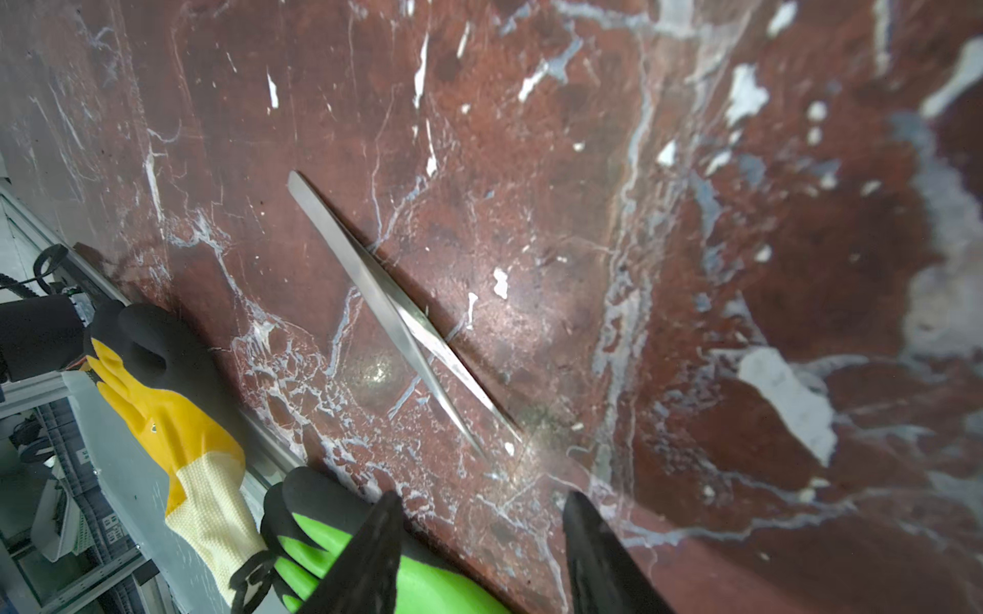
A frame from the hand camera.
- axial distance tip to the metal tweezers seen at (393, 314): 55mm.
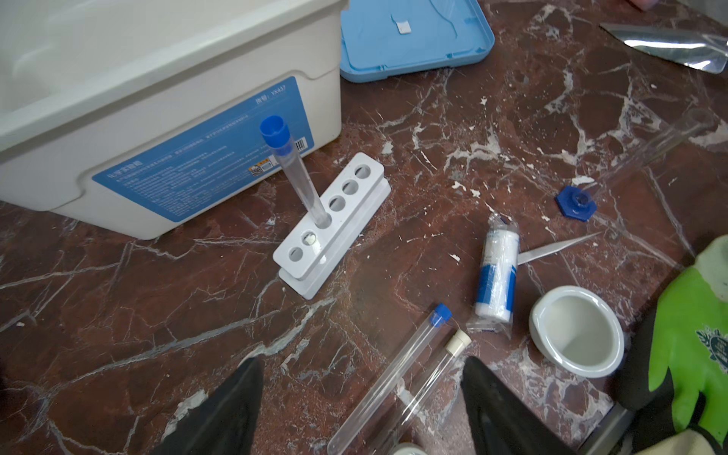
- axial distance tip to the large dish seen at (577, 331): 112mm.
